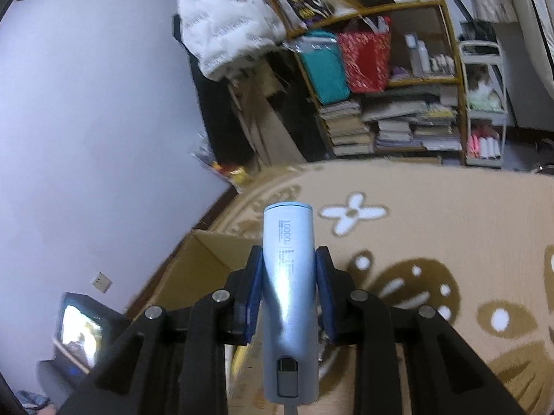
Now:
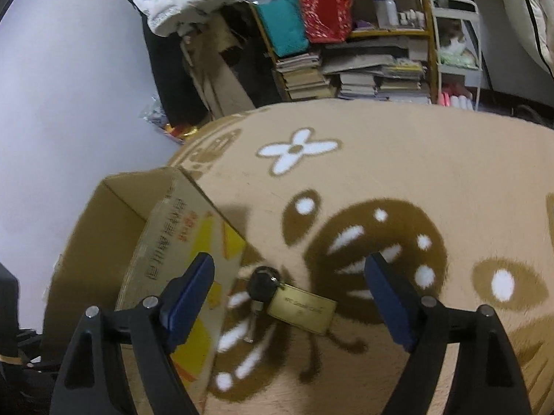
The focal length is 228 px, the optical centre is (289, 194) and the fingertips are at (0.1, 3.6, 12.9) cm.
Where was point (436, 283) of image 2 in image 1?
[451, 318]
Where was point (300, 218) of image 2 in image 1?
[358, 271]
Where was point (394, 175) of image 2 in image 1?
[427, 238]
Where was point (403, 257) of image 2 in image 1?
[429, 300]
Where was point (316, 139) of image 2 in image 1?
[368, 204]
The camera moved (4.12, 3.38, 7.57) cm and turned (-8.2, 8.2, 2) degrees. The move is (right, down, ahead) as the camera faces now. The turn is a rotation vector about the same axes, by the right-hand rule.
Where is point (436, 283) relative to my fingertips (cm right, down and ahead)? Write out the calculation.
Match in image 1: (451, 318)
Lens distortion: too large to triangulate
Depth by eye ~ 13.8 cm
Right of the camera ~ 11.3 cm
Down from the camera ~ 6.9 cm
From the fingertips = (right, down, depth) - fingertips = (11.3, 6.9, 13.8) - (0.1, 3.6, 12.9) = (11.2, 3.3, 0.9) cm
Between the fingers? no
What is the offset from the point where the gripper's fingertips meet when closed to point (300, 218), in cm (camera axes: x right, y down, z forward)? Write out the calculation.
Match in image 1: (358, 271)
Lens distortion: too large to triangulate
Depth by eye ~ 21.6 cm
Right of the camera = (x - centre x) * depth / focal length = (300 - 289) * 21.6 / 228 = 1.0 cm
Down from the camera = (y - centre y) * depth / focal length = (218 - 194) * 21.6 / 228 = 2.3 cm
From the fingertips = (right, down, depth) - fingertips = (1.0, 2.3, 21.6) - (0.1, 3.6, 12.9) = (0.9, -1.3, 8.7) cm
Between the fingers? no
